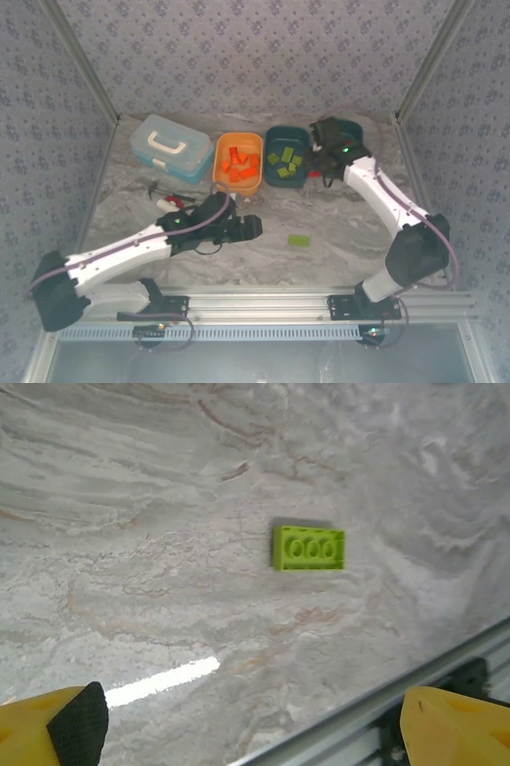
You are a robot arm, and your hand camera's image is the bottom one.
> Relative to the camera, is pixel (323, 561) nearer than pixel (480, 695)? Return a boolean.
True
> Between the metal rail @ (358, 730) and pixel (2, 749), which is further from where the shot was taken? Tell me briefly.
I think the metal rail @ (358, 730).
> How far is pixel (400, 628) from where the picture was taken? Tell me briefly.
That's 370 millimeters.
> Could you tell me how far apart pixel (137, 625) and the metal rail @ (358, 730) really are? Tell me briefly.
I get 229 millimeters.
> the depth at pixel (284, 595)? Tell me briefly.
It's roughly 283 millimeters from the lens.
> Depth estimate for pixel (104, 512), please. Tell me briefly.
Its depth is about 205 millimeters.
> What's the range from the camera to pixel (137, 625)? Tell me briefly.
Approximately 219 millimeters.
